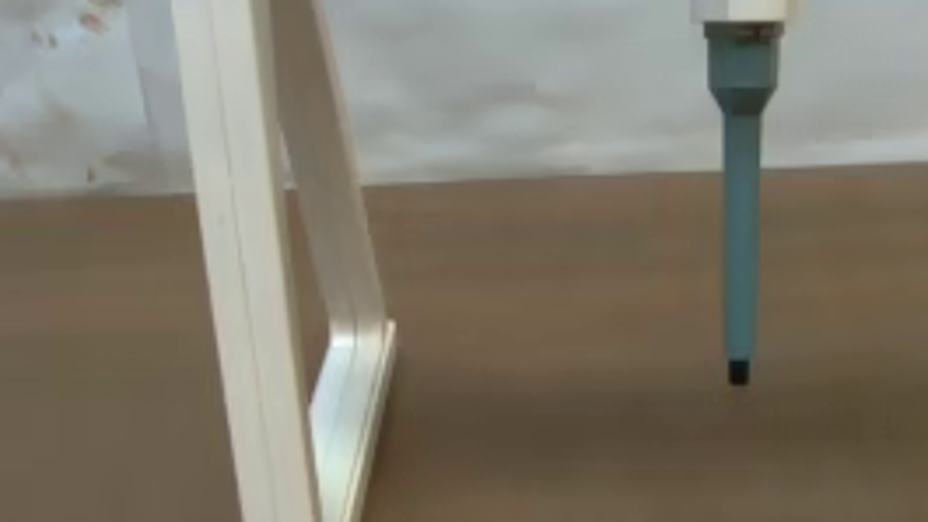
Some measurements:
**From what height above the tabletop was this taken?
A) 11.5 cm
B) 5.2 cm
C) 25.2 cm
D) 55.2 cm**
C) 25.2 cm

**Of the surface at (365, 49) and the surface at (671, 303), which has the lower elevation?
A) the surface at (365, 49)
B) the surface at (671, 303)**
B) the surface at (671, 303)

